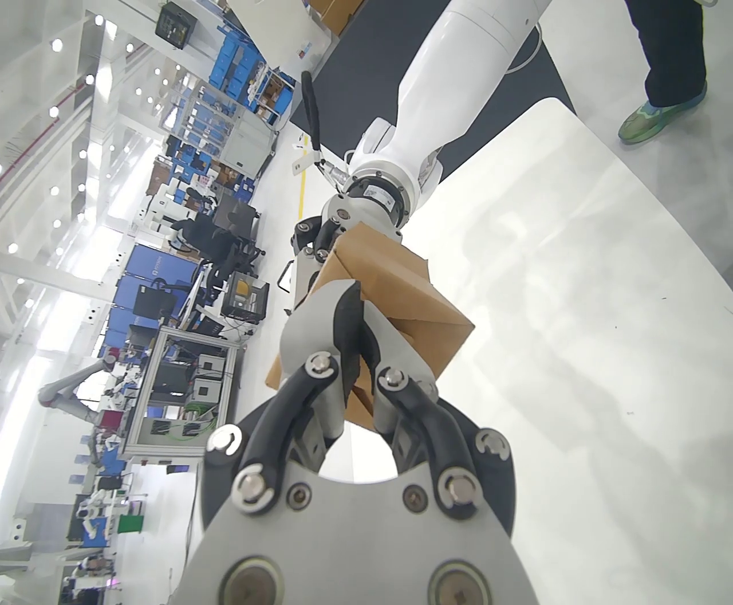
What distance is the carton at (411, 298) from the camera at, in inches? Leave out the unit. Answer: 5.8
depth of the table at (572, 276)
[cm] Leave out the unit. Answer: 34.8
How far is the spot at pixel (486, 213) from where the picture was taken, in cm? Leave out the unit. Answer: 47.7
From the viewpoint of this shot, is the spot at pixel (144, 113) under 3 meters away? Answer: no
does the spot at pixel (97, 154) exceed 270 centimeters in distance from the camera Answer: yes
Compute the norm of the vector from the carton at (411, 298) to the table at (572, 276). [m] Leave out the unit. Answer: 0.325
